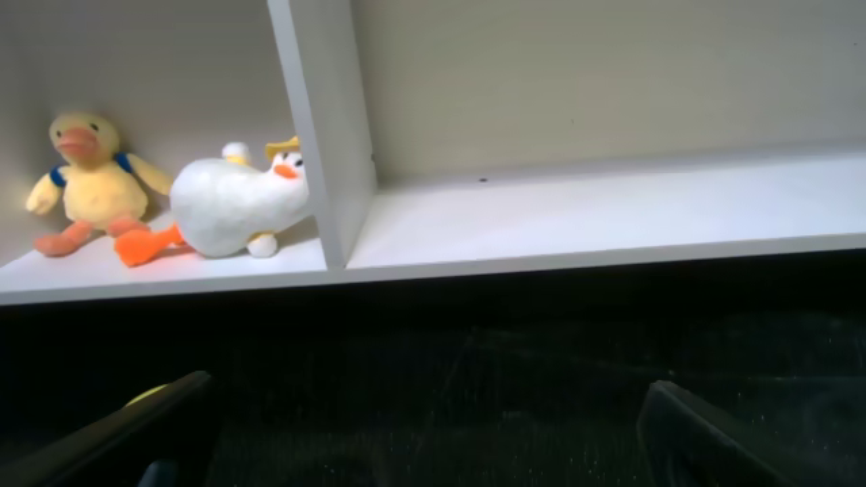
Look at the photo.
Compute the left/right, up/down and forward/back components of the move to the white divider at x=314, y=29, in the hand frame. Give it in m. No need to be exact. To bring the fingertips to the white divider at x=314, y=29, the gripper must move 0.08 m left, 0.06 m up and 0.25 m forward.
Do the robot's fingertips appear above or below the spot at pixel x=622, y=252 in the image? In the image, the robot's fingertips are below the spot at pixel x=622, y=252.
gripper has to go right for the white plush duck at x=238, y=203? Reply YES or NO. NO
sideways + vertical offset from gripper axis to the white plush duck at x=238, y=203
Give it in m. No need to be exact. Aligning the claw with the white plush duck at x=238, y=203 in the gripper's own frame takes 0.14 m left and 0.05 m down.
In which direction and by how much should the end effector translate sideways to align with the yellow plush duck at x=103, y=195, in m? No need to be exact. The sideways correction needed to align the end effector with the yellow plush duck at x=103, y=195 is 0.30 m left.
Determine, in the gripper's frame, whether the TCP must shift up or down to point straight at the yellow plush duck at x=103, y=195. To aim directly at the yellow plush duck at x=103, y=195, the end effector must shift, in its own frame, down.
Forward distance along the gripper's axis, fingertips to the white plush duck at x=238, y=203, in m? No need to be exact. The along-axis distance from the fingertips to the white plush duck at x=238, y=203 works out to 0.22 m.
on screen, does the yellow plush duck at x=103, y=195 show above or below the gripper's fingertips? The yellow plush duck at x=103, y=195 appears above the gripper's fingertips in the photo.
